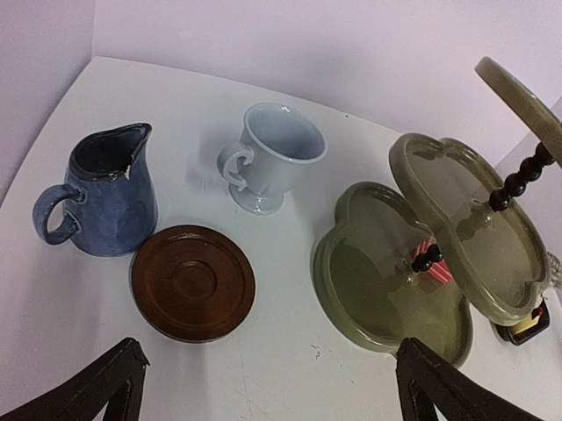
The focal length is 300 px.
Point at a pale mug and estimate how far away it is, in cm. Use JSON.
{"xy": [274, 158], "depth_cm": 25.6}
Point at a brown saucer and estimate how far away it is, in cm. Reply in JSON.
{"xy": [193, 281], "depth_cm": 24.9}
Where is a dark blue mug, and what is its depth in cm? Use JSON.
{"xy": [105, 197], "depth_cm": 19.8}
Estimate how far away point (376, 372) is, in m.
0.259
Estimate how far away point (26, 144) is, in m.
0.264
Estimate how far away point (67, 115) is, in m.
0.313
